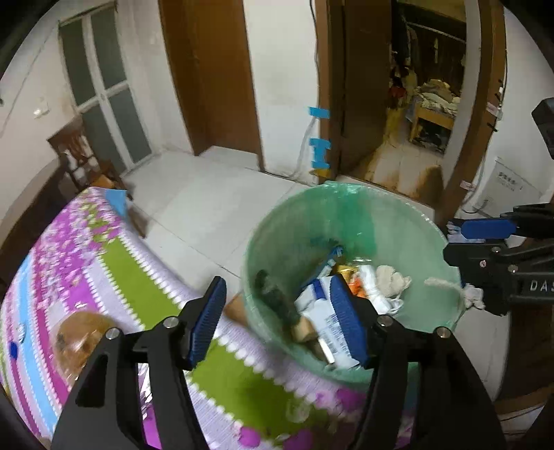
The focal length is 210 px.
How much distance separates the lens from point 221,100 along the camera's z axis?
154.7 centimetres

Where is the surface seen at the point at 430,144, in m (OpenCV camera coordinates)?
(1.728, -0.968, 1.834)

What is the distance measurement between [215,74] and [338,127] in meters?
1.120

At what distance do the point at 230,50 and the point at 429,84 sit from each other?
2.857 meters

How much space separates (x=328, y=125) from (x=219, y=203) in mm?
874

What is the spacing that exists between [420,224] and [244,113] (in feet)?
5.466

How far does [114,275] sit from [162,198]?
1.555 meters

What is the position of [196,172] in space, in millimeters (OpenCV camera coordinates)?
(-735, -508, 1739)

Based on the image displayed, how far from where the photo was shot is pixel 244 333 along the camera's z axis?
6.00 inches

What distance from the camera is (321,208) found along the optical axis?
0.304 metres

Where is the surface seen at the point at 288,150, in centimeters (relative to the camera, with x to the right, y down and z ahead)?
(6.6, -52.6, 134.6)

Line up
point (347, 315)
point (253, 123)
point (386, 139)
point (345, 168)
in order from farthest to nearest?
point (386, 139), point (345, 168), point (253, 123), point (347, 315)

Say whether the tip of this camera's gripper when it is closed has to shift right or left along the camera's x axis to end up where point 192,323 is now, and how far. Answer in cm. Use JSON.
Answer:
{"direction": "left", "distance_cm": 3.4}

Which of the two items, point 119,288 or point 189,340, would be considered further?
point 119,288

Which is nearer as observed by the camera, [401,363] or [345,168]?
[401,363]

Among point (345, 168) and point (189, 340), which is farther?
point (345, 168)

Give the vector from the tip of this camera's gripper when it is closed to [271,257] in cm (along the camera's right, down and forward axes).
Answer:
(-1.0, 0.1, 14.2)

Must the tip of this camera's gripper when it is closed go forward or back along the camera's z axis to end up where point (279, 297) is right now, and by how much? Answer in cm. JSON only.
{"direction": "forward", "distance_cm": 11.2}

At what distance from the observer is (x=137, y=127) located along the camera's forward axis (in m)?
1.778

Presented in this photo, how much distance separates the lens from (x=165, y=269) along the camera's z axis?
20.2cm

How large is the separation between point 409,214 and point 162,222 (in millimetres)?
1486

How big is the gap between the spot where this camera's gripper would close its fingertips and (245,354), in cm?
6.6

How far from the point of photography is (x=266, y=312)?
7.98 inches

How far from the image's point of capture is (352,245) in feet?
1.136

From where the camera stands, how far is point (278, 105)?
44.71 inches

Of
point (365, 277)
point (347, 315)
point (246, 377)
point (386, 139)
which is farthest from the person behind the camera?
point (386, 139)

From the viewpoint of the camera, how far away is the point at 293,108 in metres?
1.104
